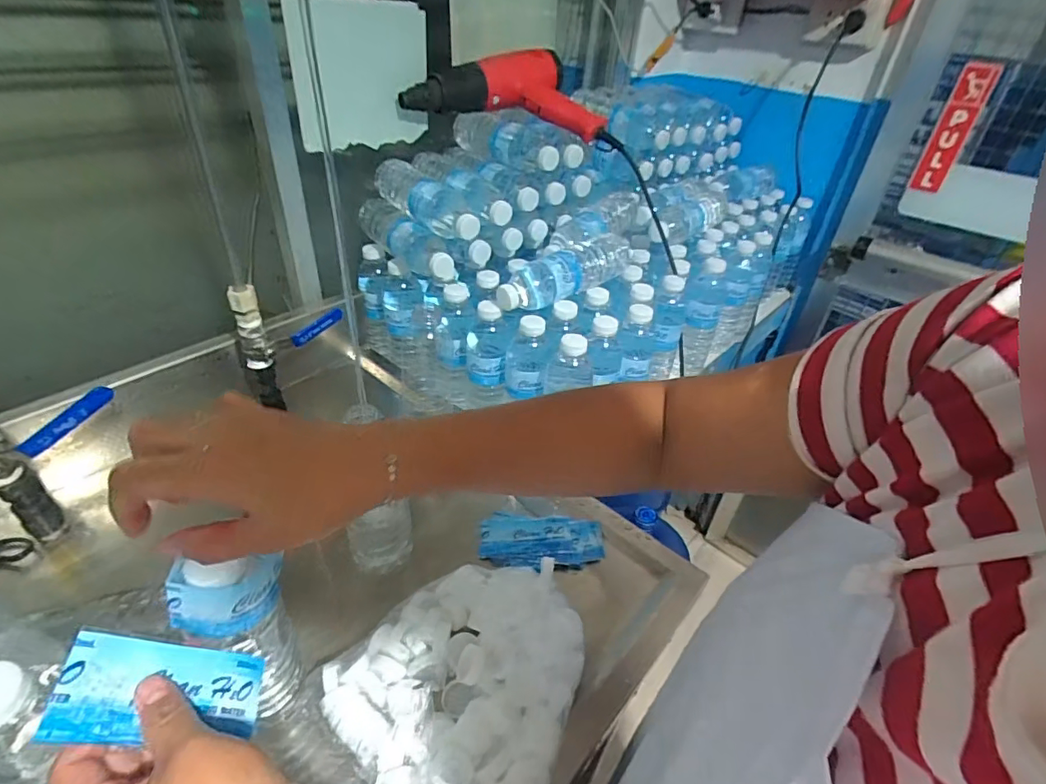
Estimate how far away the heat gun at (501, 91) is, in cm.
77.0
